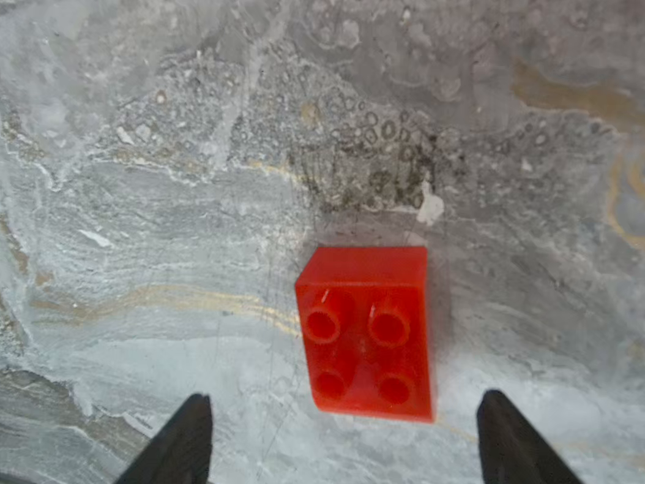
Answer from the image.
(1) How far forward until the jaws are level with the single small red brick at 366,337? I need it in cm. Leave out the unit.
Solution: 1.4
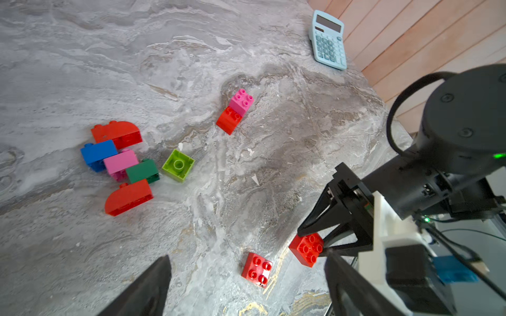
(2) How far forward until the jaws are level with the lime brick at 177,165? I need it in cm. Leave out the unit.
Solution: 15.9
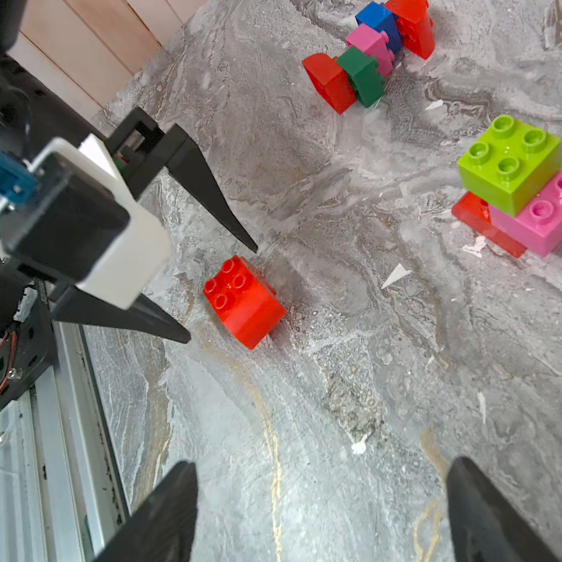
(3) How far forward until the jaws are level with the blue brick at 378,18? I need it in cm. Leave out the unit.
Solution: 30.5
